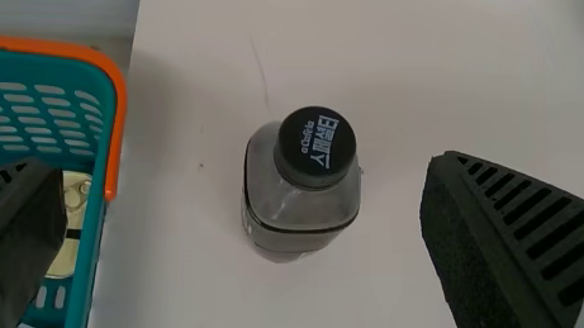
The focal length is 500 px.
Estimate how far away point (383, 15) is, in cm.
49.1
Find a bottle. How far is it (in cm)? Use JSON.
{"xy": [300, 165], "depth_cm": 23.0}
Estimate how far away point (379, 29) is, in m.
0.483
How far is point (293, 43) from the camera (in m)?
0.465
